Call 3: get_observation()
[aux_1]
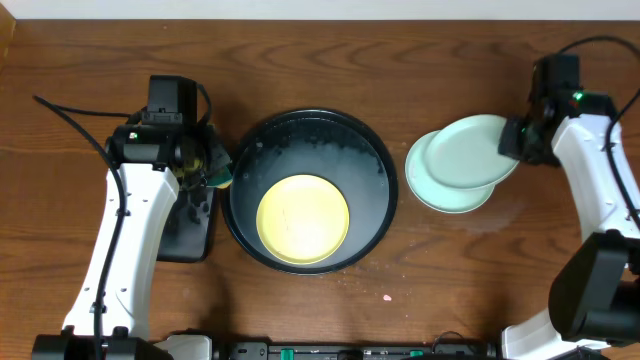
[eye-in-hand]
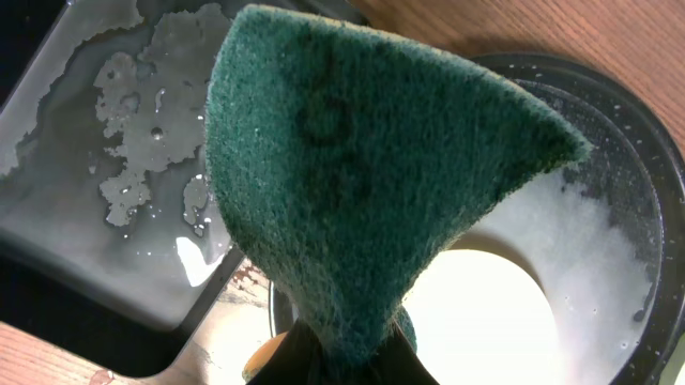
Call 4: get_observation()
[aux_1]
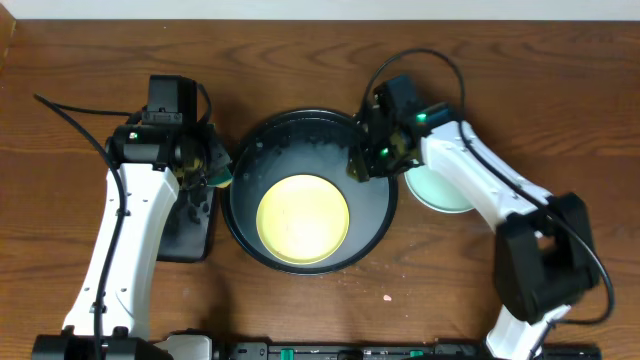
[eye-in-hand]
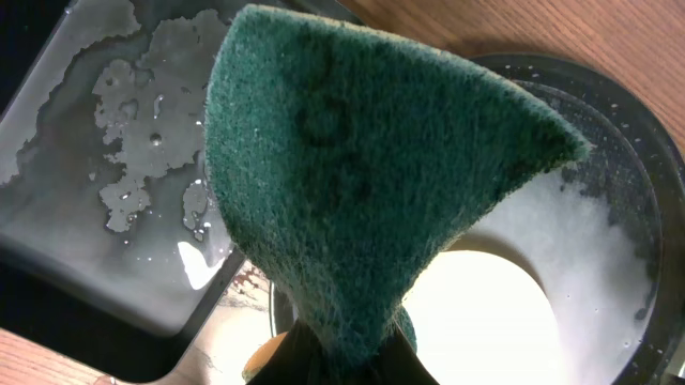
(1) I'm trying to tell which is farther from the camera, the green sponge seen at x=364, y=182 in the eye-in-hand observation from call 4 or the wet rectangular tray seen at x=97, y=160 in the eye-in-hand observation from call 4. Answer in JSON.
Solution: {"estimate": "wet rectangular tray"}
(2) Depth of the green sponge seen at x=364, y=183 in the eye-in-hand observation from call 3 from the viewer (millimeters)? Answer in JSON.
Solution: {"estimate_mm": 65}
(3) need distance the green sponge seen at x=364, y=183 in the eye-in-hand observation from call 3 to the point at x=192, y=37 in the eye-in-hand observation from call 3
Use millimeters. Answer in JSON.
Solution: {"estimate_mm": 219}
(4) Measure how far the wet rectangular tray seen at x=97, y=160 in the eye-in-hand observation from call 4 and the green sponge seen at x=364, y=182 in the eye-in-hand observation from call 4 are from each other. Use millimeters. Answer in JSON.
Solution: {"estimate_mm": 238}
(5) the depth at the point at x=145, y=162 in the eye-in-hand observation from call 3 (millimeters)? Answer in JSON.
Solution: {"estimate_mm": 235}
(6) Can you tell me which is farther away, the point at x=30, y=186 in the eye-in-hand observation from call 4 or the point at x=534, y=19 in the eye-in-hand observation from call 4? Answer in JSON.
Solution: {"estimate": "point at x=534, y=19 in the eye-in-hand observation from call 4"}
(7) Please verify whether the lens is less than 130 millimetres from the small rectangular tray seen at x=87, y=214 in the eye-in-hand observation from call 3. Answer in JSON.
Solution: {"estimate": false}
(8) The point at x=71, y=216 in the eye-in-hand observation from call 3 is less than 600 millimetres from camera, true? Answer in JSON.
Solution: {"estimate": true}
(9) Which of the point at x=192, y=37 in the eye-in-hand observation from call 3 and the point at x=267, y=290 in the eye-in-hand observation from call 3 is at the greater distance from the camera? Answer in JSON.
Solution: {"estimate": "point at x=267, y=290 in the eye-in-hand observation from call 3"}
